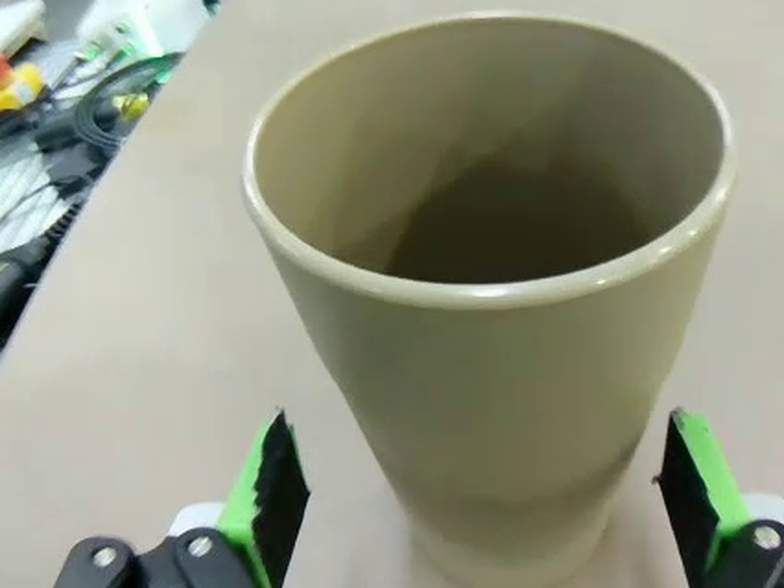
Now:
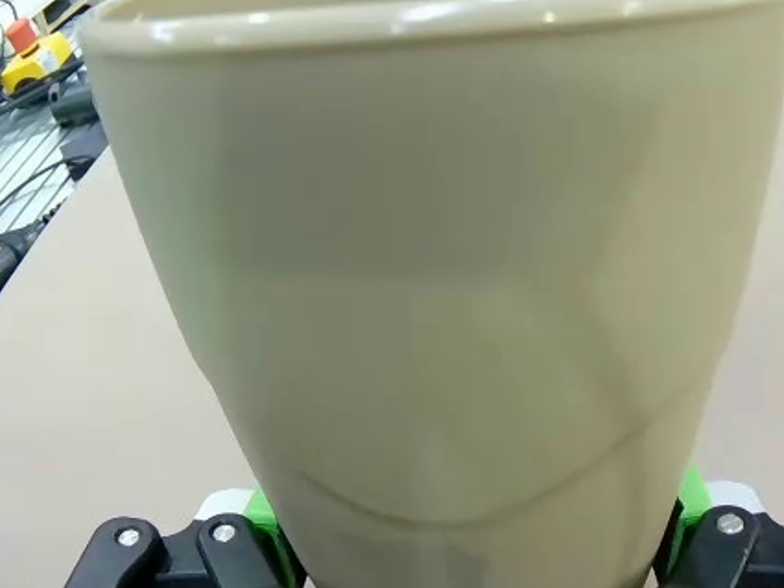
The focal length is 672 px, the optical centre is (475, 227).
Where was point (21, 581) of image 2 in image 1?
[100, 511]
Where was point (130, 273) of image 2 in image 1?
[158, 259]
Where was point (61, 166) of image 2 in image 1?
[50, 188]
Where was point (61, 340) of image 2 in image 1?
[106, 317]
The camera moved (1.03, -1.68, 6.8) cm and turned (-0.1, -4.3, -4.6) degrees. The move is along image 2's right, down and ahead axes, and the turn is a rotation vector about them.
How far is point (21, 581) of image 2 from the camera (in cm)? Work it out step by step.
Match in image 1: (100, 511)
Lens distortion: too large to triangulate
Estimated depth: about 16.4 cm
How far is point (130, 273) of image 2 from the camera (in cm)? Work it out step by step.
Match in image 1: (158, 259)
Lens distortion: too large to triangulate
Estimated depth: about 27.2 cm
